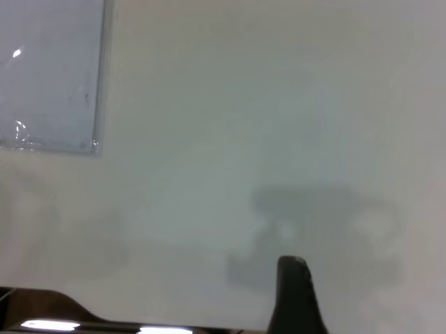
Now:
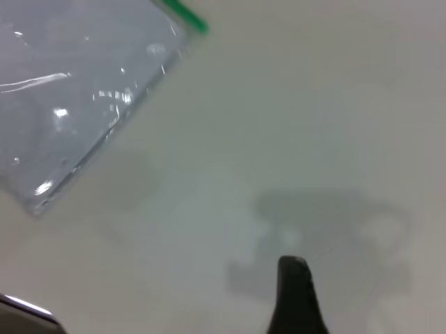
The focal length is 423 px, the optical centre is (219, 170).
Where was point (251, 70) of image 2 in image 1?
[181, 18]
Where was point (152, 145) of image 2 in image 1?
[109, 112]
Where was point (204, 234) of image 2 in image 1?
[180, 179]
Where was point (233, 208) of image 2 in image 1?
[199, 148]
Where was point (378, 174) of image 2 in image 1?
[320, 79]
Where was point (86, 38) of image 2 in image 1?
[20, 32]
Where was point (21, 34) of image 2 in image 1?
out of view
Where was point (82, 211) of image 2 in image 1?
[62, 191]
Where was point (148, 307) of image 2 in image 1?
[148, 258]
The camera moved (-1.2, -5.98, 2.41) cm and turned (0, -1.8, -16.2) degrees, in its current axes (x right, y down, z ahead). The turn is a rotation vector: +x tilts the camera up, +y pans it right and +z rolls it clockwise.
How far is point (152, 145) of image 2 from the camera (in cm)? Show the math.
In image 1: (109, 112)
Lens distortion: small
Corrected for the turn = (109, 112) rotated by (0, 1.8, 16.2) degrees = (143, 86)
Parallax in y = 86 - 145 = -59 px
Pixels from centre = 86 - 170 = -84 px
Depth = (focal length * move down - pixels from centre * move ahead) / parallax = (423 * (-5.98) - (-84) * 2.41) / (-59) = (-2529.54 - (-202.44)) / (-59) = -2327.1 / (-59) = 39.4 cm
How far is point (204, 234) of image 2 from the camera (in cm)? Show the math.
In image 1: (180, 179)
Lens distortion: small
Corrected for the turn = (180, 179) rotated by (0, 1.8, 16.2) degrees = (192, 170)
Parallax in y = 170 - 234 = -64 px
Pixels from centre = 170 - 170 = 0 px
Depth = (focal length * move down - pixels from centre * move ahead) / parallax = (423 * (-5.98) - 0 * 2.41) / (-64) = (-2529.54 - 0) / (-64) = -2529.54 / (-64) = 39.5 cm
